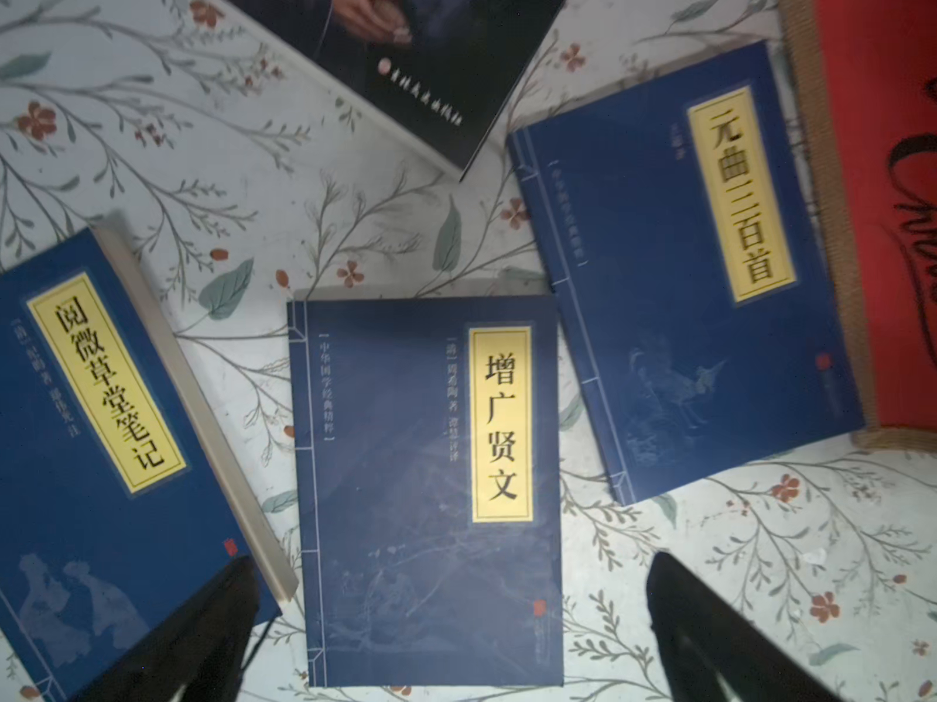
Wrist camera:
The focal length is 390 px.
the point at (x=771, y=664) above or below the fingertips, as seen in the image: below
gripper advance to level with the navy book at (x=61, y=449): 3.1 in
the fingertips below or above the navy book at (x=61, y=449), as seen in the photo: below
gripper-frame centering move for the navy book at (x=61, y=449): left 7.0 in / down 1.2 in
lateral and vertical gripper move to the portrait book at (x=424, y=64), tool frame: left 0.4 in / up 4.5 in
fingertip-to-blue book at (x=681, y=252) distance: 7.0 in
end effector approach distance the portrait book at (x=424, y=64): 5.7 in
